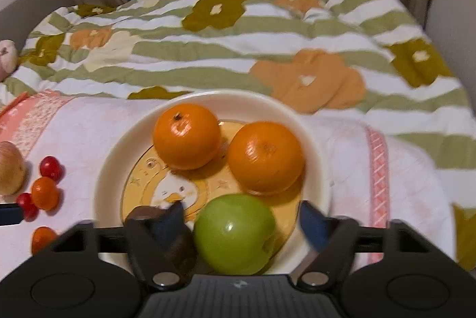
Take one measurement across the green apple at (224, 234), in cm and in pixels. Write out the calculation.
True size ~ 4.4 cm
Edge pixels: (193, 234), (276, 234)
Size in the image = 276 - 193 = 83 px
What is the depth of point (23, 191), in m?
0.246
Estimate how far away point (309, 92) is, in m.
0.541
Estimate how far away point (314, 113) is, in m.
0.522
